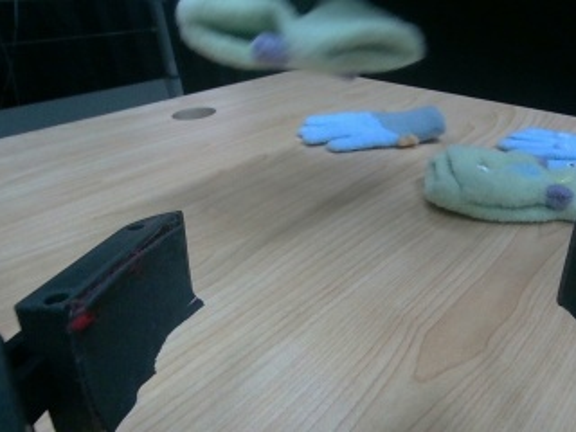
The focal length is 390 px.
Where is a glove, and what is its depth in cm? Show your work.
Pixel: (350, 130)
Endpoints: (299, 135), (443, 124)
Size in pixels = √((443 − 299)² + (135 − 124)²) = 144 px
Real size ≈ 13.0 cm
Depth = focal length × real size / size in pixels = 390 × 13.0 / 144 = 35.2 cm
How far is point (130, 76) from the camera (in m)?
1.63
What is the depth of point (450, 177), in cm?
24.2
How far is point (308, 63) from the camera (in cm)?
17.6
